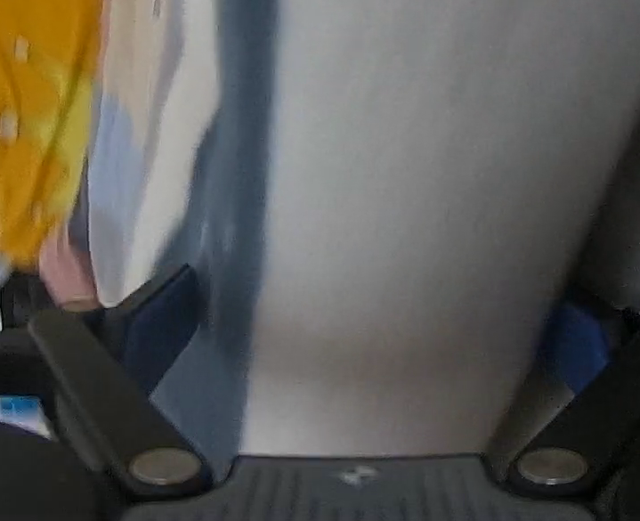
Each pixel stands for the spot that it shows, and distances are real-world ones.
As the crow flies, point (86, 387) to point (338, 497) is 35 mm.
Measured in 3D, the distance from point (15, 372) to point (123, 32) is 810 mm.
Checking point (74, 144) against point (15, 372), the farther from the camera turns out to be point (74, 144).
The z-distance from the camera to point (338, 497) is 60 mm.
